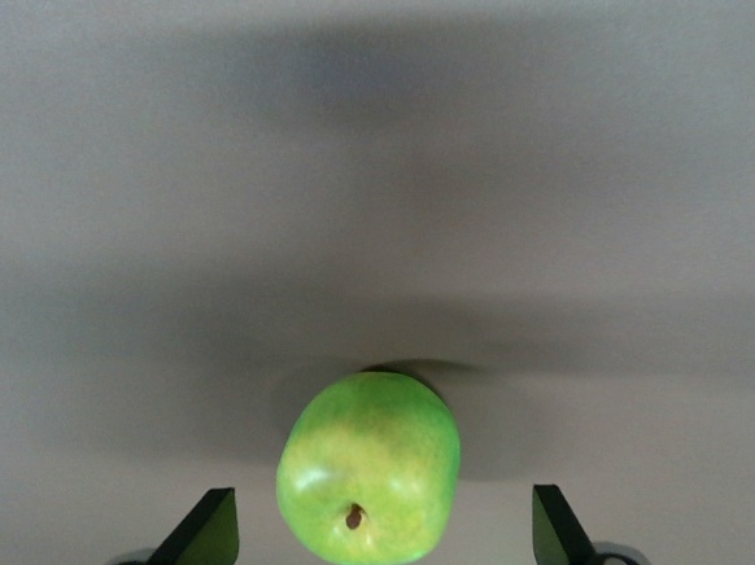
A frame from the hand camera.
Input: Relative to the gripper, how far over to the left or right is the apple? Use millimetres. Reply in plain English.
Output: My estimate is 7 mm left.
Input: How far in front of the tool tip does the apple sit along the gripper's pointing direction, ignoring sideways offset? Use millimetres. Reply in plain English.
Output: That'd be 29 mm.
